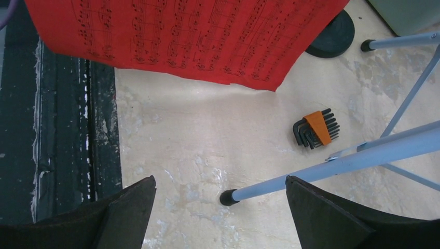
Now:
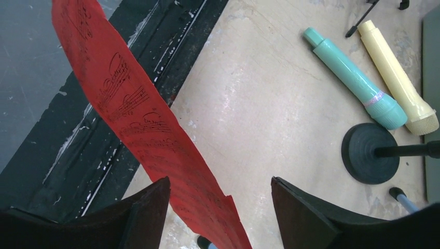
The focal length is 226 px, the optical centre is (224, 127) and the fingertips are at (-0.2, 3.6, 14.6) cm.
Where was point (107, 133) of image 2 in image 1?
[70, 163]
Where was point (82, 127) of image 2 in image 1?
[42, 174]
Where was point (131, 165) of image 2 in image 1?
[116, 179]
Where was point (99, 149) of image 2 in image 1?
[72, 183]
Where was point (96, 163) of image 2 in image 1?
[77, 198]
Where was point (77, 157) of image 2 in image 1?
[54, 204]
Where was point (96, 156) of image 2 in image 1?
[73, 191]
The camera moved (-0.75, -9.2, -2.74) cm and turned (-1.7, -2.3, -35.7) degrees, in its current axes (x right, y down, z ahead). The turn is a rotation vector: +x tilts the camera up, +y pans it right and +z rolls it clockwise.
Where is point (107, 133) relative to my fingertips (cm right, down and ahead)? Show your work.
Match in image 1: (70, 163)
Lens distortion: small
Corrected for the turn = (70, 163) rotated by (1.7, 2.3, 35.7) degrees = (92, 64)
Parallax in y = 64 - 133 = -69 px
Pixels from centre = 64 - 127 = -63 px
Depth = (focal length · move down - pixels from centre · move ahead) / parallax = (226 · (-9.2) - (-63) · (-2.74)) / (-69) = (-2079.2 - 172.62) / (-69) = -2251.82 / (-69) = 32.6 cm
Right of the camera = (x - centre x) · depth / focal length = (107 - 224) · 32.6 / 226 = -16.9 cm
Down from the camera = (y - centre y) · depth / focal length = (133 - 127) · 32.6 / 226 = 0.9 cm
Offset = (right, down, depth) - fingertips = (-16.9, 0.9, 32.6) - (-0.2, 3.6, 14.6) = (-16.7, -2.7, 18.0) cm
Between the fingers? no
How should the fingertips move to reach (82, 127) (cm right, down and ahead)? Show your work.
Match in image 1: (42, 174)
Lens distortion: small
Corrected for the turn = (42, 174) rotated by (1.7, 2.3, 35.7) degrees = (64, 57)
Parallax in y = 57 - 127 = -70 px
Pixels from centre = 57 - 127 = -70 px
Depth = (focal length · move down - pixels from centre · move ahead) / parallax = (226 · (-9.2) - (-70) · (-2.74)) / (-70) = (-2079.2 - 191.8) / (-70) = -2271 / (-70) = 32.4 cm
Right of the camera ≈ -20.5 cm
Down from the camera ≈ 0.1 cm
Offset = (right, down, depth) - fingertips = (-20.5, 0.1, 32.4) - (-0.2, 3.6, 14.6) = (-20.3, -3.5, 17.8) cm
Between the fingers? no
